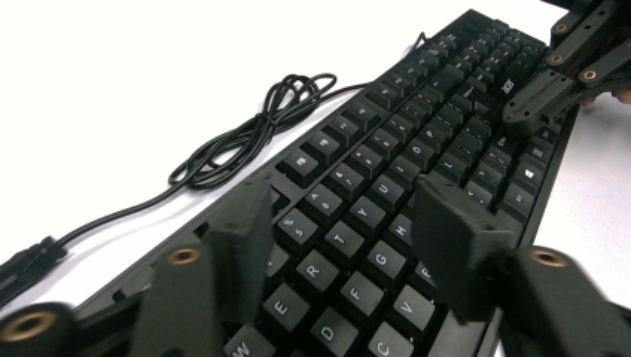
I'd like the distance from the camera to the point at x=30, y=265. Answer: 12.3 centimetres
What's the z-distance of the point at x=552, y=134 from the camera? Answer: 21.6 centimetres
which one closer to camera, the point at x=95, y=325 or the point at x=407, y=82? Answer: the point at x=95, y=325
